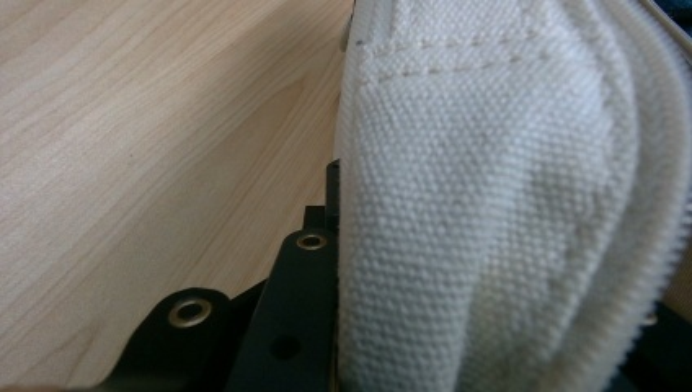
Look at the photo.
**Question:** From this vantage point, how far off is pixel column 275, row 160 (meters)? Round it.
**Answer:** Roughly 0.16 meters.

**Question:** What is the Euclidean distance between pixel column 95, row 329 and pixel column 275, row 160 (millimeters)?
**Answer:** Approximately 91 millimeters.

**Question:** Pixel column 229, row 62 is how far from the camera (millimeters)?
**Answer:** That's 176 millimeters.

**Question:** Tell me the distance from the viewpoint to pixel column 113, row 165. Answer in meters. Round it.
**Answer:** Estimated at 0.13 meters.

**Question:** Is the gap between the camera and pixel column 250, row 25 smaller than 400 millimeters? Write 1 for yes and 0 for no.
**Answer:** 1

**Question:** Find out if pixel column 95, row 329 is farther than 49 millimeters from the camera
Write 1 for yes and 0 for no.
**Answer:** 1

